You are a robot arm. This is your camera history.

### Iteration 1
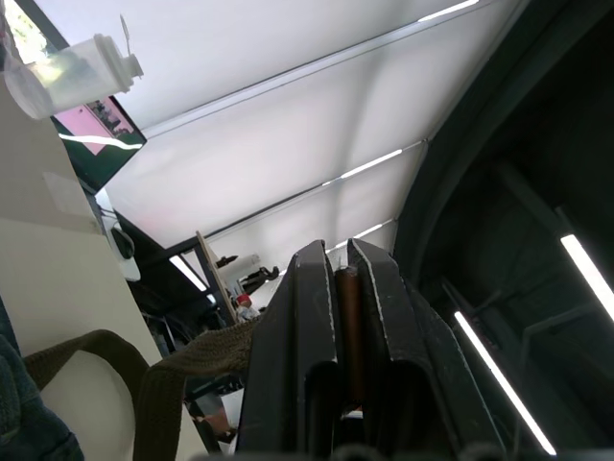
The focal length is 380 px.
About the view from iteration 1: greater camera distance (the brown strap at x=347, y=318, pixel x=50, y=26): pixel x=50, y=26

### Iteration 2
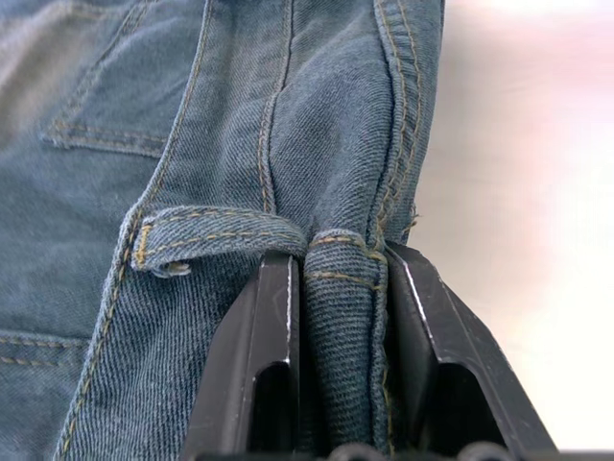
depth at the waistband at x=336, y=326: 71 mm
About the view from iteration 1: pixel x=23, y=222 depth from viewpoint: 363 mm
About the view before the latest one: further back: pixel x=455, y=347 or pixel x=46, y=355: pixel x=46, y=355
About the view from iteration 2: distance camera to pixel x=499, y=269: 124 mm
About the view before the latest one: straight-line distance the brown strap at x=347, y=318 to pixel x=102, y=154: 1135 mm
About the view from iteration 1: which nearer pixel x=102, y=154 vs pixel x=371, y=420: pixel x=371, y=420
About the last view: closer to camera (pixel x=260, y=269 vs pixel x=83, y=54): pixel x=260, y=269
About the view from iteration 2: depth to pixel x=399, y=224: 94 mm
